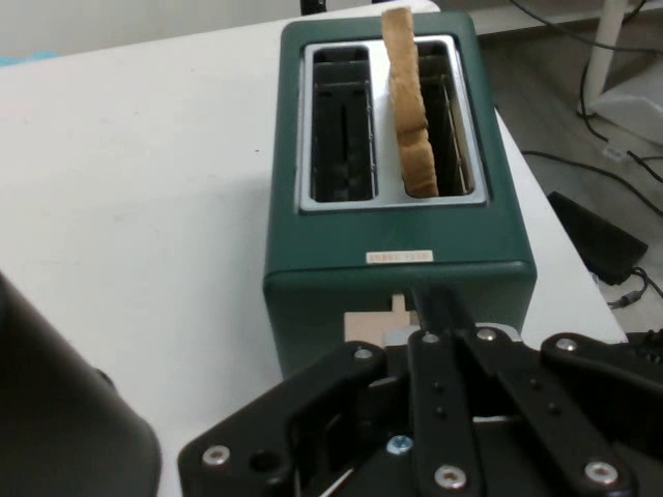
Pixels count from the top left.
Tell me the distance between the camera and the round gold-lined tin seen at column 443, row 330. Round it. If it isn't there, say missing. missing
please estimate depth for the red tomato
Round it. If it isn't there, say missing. missing
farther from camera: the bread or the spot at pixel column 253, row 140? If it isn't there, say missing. The spot at pixel column 253, row 140 is the more distant one.
